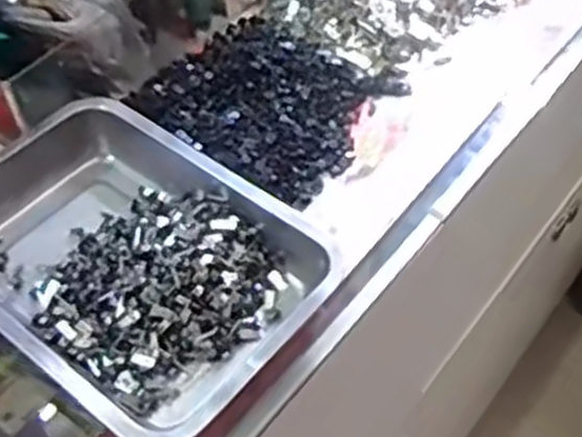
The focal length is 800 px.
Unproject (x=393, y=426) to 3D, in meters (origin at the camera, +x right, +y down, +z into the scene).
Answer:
(0.117, 0.236, 0.904)

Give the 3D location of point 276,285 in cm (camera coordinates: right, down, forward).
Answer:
(-1.1, 5.3, 63.2)

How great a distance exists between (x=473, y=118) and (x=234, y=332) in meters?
0.320

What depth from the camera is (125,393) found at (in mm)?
578

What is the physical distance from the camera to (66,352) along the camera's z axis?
0.605 m

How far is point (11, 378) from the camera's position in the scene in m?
0.796

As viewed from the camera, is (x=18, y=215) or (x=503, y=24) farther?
(x=503, y=24)

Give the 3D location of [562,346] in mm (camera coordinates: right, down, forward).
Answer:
(547, 258, 1578)

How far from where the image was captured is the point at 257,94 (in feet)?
2.503

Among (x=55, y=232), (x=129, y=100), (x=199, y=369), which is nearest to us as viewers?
(x=199, y=369)

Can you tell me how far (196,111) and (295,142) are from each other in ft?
0.336

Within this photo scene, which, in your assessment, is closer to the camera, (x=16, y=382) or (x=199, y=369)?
(x=199, y=369)

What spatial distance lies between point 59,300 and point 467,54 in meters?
0.464

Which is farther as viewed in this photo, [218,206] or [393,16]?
[393,16]

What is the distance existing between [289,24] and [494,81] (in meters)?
0.220

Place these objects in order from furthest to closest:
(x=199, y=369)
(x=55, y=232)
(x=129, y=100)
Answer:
1. (x=129, y=100)
2. (x=55, y=232)
3. (x=199, y=369)

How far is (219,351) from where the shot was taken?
1.961 feet

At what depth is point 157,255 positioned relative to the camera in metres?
0.619

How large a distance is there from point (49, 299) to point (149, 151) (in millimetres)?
161

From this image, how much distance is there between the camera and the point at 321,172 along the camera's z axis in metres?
0.710

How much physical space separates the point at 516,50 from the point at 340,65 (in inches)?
7.48

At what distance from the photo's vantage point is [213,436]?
60.1 centimetres

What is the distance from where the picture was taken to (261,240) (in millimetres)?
641
